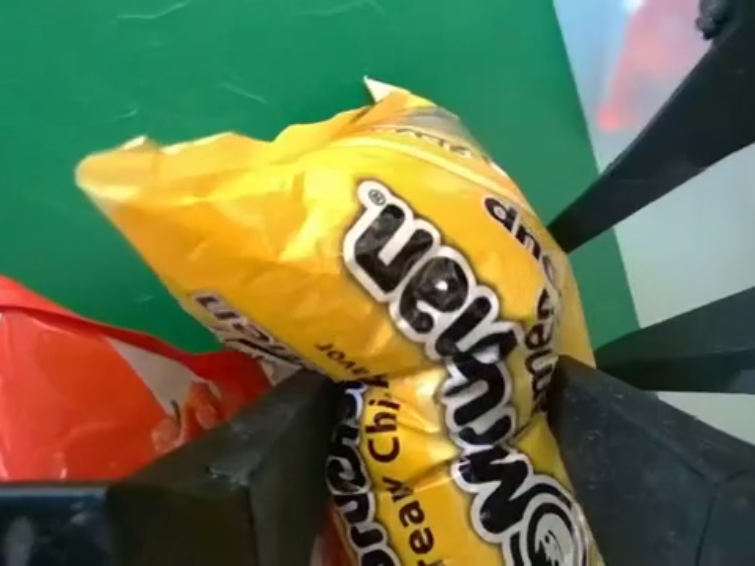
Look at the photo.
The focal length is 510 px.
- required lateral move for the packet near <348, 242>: left
